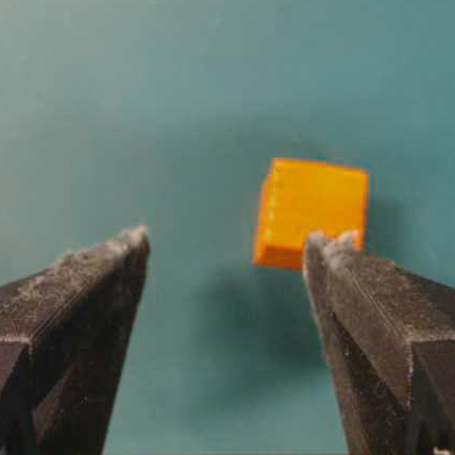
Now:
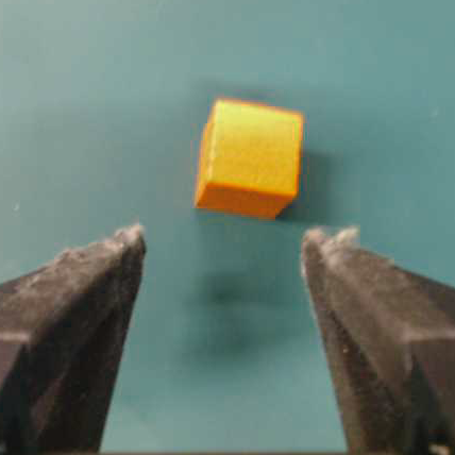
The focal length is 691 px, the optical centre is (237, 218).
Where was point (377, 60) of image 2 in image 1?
[435, 99]
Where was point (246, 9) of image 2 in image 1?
[295, 57]
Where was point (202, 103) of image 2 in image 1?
[256, 159]
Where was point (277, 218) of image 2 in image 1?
hidden
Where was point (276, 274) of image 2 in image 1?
hidden
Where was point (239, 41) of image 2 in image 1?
[291, 92]
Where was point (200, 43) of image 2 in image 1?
[251, 96]
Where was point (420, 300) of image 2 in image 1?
on the gripper
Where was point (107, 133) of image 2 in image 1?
[163, 197]
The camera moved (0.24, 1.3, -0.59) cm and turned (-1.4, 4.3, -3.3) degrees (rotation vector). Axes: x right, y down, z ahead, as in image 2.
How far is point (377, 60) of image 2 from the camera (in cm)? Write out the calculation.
Match in image 1: (435, 99)
Lens distortion: small
With the camera's turn undone = (435, 99) rotated by (1.4, -4.3, 3.3) degrees = (388, 94)
Shift in y = 94 − 60 = 34 px
Pixels from centre = 94 − 218 = -124 px
Depth = (focal length × move down − pixels from centre × move ahead) ÷ shift = (691 × 1.3 − (-124) × (-0.59)) ÷ 34 = (898.3 − 73.16) ÷ 34 = 825.14 ÷ 34 = 24.3 cm
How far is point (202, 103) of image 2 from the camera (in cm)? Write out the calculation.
Match in image 1: (256, 159)
Lens distortion: small
With the camera's turn undone = (256, 159) rotated by (1.4, -4.3, 3.3) degrees = (208, 142)
Shift in y = 142 − 103 = 39 px
Pixels from centre = 142 − 218 = -76 px
Depth = (focal length × move down − pixels from centre × move ahead) ÷ shift = (691 × 1.3 − (-76) × (-0.59)) ÷ 39 = (898.3 − 44.84) ÷ 39 = 853.46 ÷ 39 = 21.9 cm
